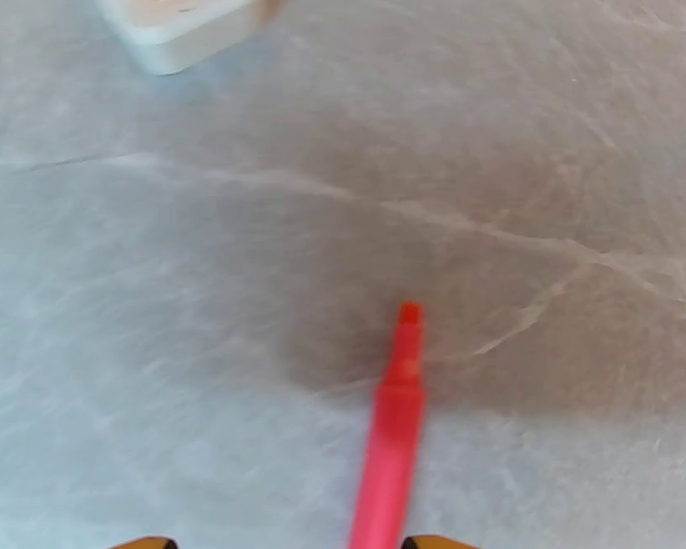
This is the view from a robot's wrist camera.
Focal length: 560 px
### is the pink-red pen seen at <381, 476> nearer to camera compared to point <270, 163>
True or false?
true

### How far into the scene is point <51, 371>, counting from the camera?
17.0cm

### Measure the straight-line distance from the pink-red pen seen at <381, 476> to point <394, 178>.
9.5cm

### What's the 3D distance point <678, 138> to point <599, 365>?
10.1cm

